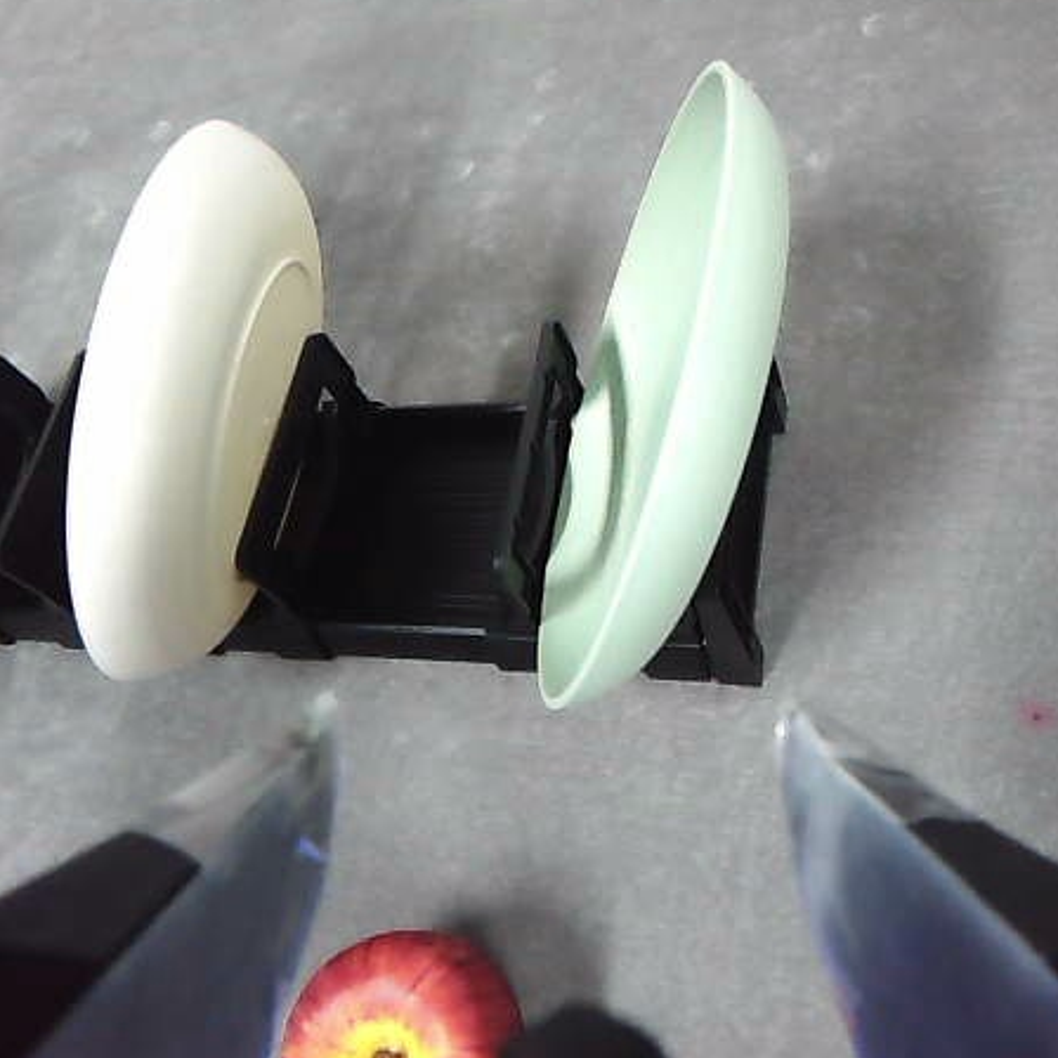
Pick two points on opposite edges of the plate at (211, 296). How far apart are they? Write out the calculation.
Physical size ≈ 17.6 cm
Edge pixels: (118, 675), (253, 137)
Size in the image = sqrt((253 - 118)^2 + (675 - 137)^2) = 555 px
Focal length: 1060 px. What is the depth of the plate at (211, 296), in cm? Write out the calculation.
Distance = focal length * physical size / size in the image = 1060 * 17.6 / 555 = 33.6 cm
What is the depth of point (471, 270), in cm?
51.0
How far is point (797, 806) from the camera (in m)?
0.13
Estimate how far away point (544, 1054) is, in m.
0.34
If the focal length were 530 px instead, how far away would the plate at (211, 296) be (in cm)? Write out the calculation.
Distance = focal length * physical size / size in the image = 530 * 17.6 / 555 = 16.8 cm
